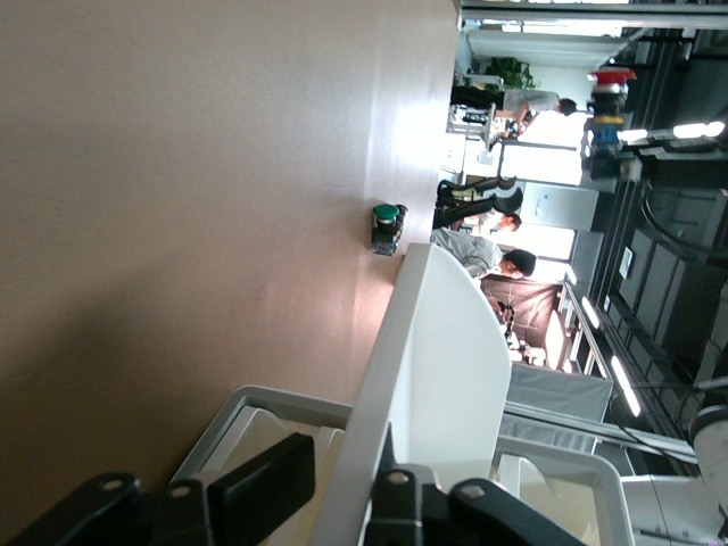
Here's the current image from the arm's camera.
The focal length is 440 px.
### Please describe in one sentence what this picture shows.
The picture, which appears rotated onto its side, shows black gripper fingers near pale containers and a white panel beside a broad flat surface bearing a small green-topped object, with several people and bright lights in an indoor workspace behind.

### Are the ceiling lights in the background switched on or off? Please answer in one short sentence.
The ceiling lights are switched on.

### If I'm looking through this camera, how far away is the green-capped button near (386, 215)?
~67.9 centimetres

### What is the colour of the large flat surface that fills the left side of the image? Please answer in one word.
Brown

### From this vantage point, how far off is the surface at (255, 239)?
~36.1 centimetres

